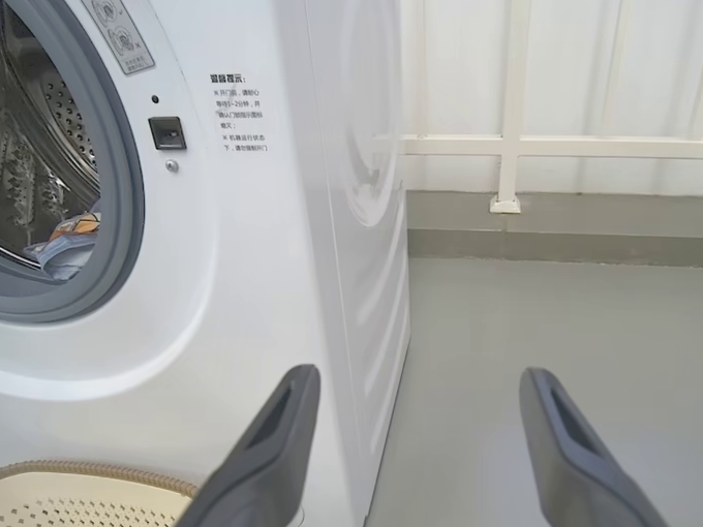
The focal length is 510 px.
camera-nearest of the spot at <105, 503> and the spot at <418, 141> = the spot at <105, 503>
estimated 3D distance, the spot at <418, 141> to the spot at <105, 503> = 85.8 cm
the spot at <689, 134> / the spot at <210, 393> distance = 109.7 cm
the spot at <210, 393> distance from viewpoint = 45.1 cm
the spot at <652, 412> vs the spot at <408, 80> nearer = the spot at <652, 412>
